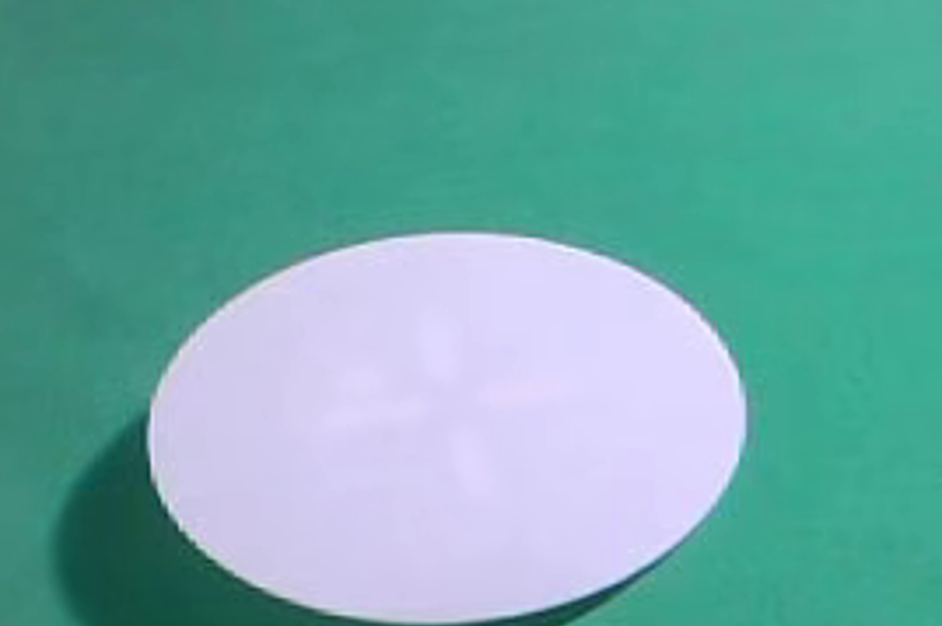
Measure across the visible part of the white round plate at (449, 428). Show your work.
True span ≈ 11.7 cm
Edges: (148, 428), (747, 428)
Span in the image = 747 - 148 = 599 px
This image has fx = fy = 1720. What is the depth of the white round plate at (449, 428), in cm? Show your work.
Distance = focal length * true span / span in the image = 1720 * 11.7 / 599 = 33.6 cm
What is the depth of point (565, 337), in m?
0.36
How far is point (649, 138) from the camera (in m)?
0.44
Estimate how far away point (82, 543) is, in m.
0.34
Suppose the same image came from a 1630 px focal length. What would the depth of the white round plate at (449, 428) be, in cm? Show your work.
Distance = focal length * true span / span in the image = 1630 * 11.7 / 599 = 31.8 cm
